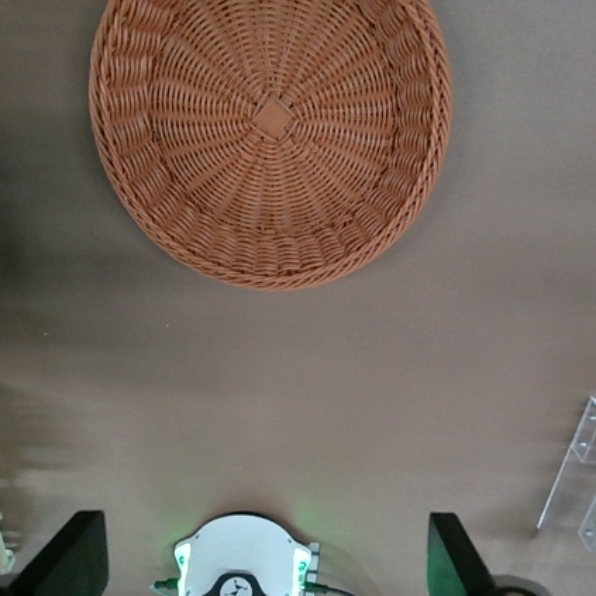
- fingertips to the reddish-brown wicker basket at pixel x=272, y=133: 0.405 m
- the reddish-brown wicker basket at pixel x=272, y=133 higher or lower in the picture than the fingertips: higher
